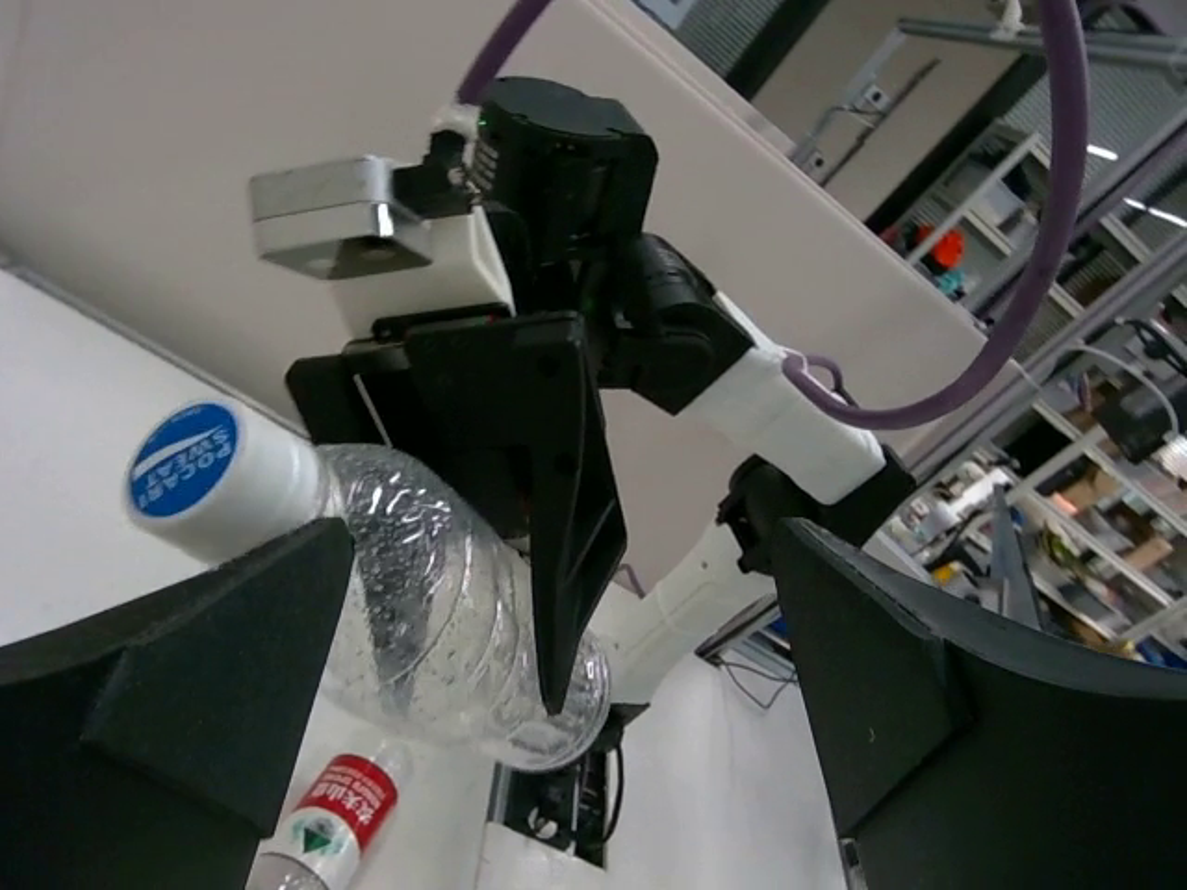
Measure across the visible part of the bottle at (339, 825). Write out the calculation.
Physical span ≈ 5.8 cm
Edges: (300, 801), (369, 844)
Span in the image = sqrt((369 - 300)^2 + (844 - 801)^2) = 81 px
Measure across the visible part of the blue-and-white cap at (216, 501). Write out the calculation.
Physical span ≈ 3.0 cm
Edges: (189, 551), (262, 418)
Span in the image = sqrt((262 - 189)^2 + (551 - 418)^2) = 152 px
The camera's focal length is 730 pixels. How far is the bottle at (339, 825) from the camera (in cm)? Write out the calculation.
Distance from the camera = focal length * physical span / span in the image = 730 * 5.8 / 81 = 52.3 cm
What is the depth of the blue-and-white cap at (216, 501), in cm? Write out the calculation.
Distance from the camera = focal length * physical span / span in the image = 730 * 3.0 / 152 = 14.4 cm
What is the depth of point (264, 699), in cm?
10.8
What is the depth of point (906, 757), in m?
0.090
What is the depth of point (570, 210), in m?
0.281
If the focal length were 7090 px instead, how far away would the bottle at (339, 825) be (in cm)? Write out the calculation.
Distance from the camera = focal length * physical span / span in the image = 7090 * 5.8 / 81 = 507.7 cm
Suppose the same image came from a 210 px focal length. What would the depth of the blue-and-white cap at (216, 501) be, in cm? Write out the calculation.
Distance from the camera = focal length * physical span / span in the image = 210 * 3.0 / 152 = 4.1 cm
